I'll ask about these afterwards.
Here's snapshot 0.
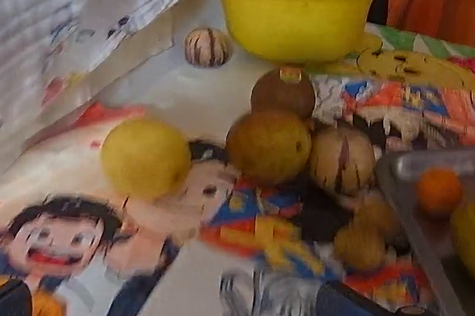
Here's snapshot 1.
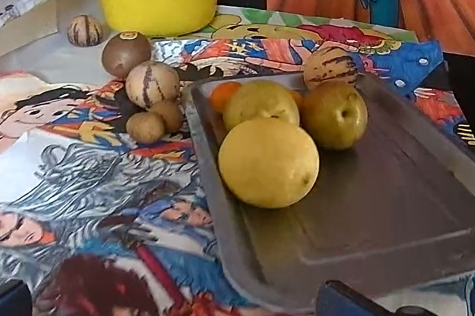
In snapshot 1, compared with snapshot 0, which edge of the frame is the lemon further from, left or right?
left
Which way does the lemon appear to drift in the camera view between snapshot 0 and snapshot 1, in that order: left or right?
right
